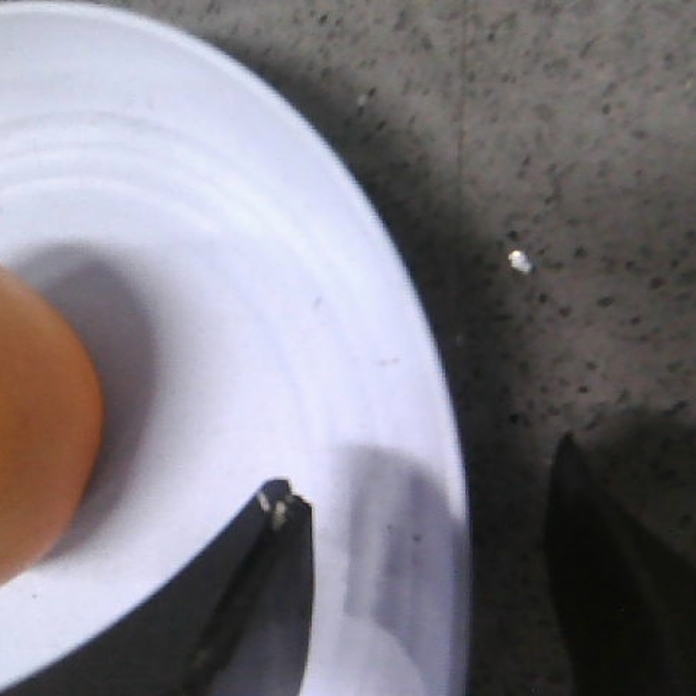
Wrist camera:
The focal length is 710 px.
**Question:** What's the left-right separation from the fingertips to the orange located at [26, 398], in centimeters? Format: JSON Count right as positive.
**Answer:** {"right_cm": -7.1}

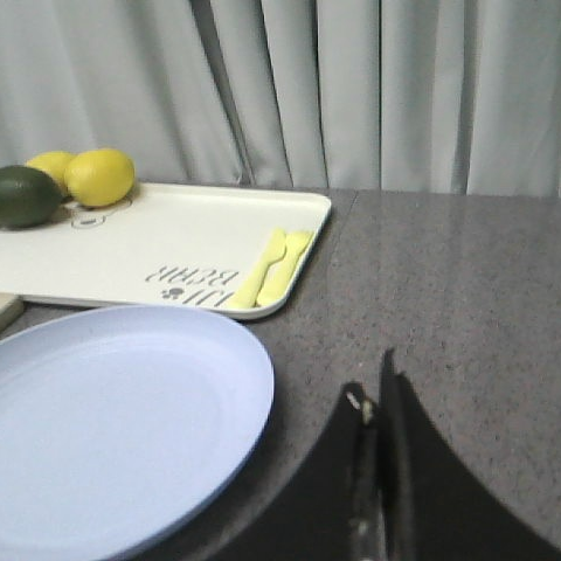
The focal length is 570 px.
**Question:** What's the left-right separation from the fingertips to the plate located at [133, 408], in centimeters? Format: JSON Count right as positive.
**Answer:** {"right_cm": -16.5}

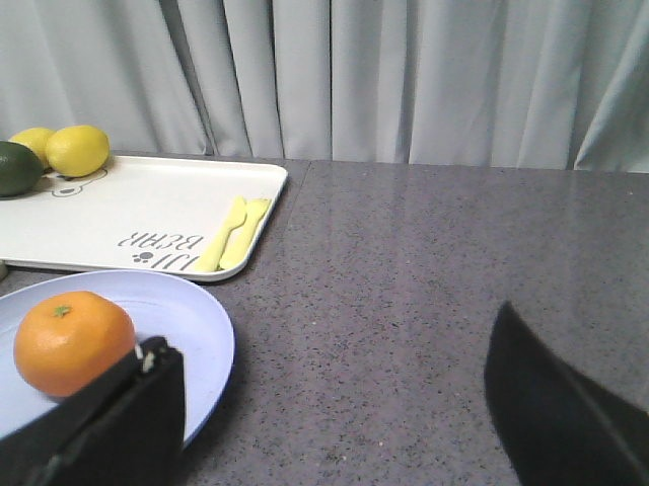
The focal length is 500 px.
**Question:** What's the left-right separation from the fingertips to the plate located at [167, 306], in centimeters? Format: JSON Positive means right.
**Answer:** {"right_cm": -13.4}

